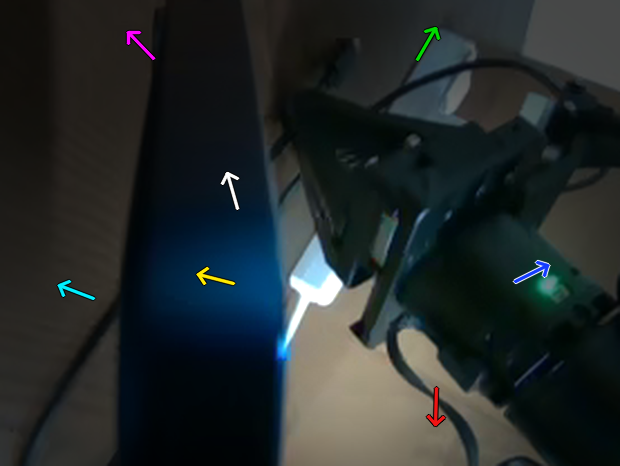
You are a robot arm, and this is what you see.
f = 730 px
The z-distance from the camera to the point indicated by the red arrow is eight hundred seventy-nine millimetres.
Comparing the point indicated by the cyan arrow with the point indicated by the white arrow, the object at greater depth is the point indicated by the cyan arrow.
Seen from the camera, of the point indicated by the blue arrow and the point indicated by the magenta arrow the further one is the point indicated by the blue arrow.
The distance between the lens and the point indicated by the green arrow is five hundred twenty-six millimetres.
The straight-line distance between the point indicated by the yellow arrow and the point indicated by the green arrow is five hundred one millimetres.
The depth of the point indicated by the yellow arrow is fifty-six millimetres.
